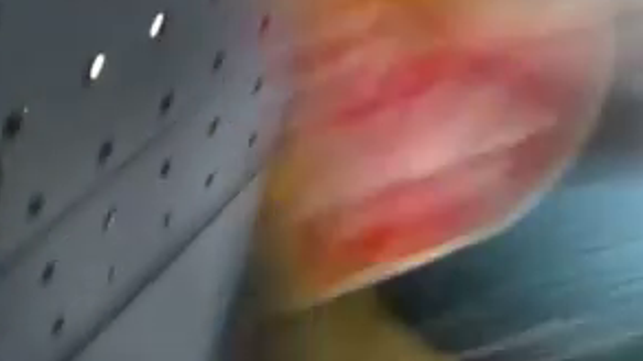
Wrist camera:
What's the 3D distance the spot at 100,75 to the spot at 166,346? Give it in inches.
Measured point to point, the spot at 100,75 and the spot at 166,346 are 3.6 inches apart.
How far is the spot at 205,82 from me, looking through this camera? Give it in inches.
The spot at 205,82 lies at roughly 8.7 inches from the camera.
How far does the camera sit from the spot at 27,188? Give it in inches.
The spot at 27,188 has a depth from the camera of 6.3 inches.
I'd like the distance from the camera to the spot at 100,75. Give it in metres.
The range from the camera to the spot at 100,75 is 0.171 metres.
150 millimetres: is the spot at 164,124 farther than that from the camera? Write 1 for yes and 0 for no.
1
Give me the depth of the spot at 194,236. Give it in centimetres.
The spot at 194,236 sits 24.9 centimetres from the camera.
